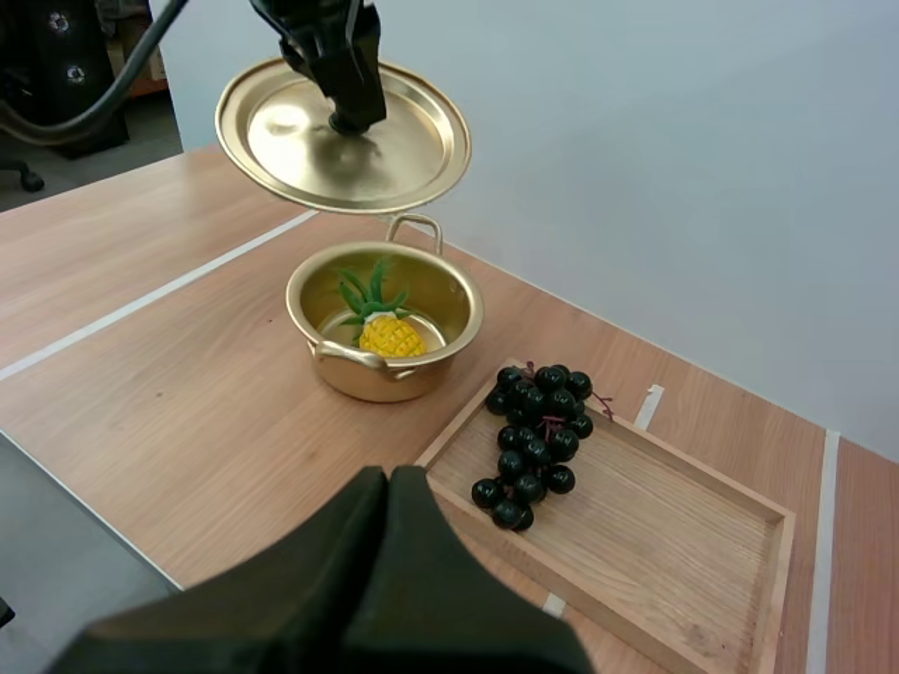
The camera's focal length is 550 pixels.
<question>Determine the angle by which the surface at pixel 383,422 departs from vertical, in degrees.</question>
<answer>Approx. 90 deg</answer>
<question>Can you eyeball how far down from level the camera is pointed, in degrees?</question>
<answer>Approx. 42 deg</answer>
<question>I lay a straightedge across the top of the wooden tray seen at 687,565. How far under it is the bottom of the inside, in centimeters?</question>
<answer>Approx. 1.6 cm</answer>
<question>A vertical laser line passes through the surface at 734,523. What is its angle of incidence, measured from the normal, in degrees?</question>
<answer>Approx. 1 deg</answer>
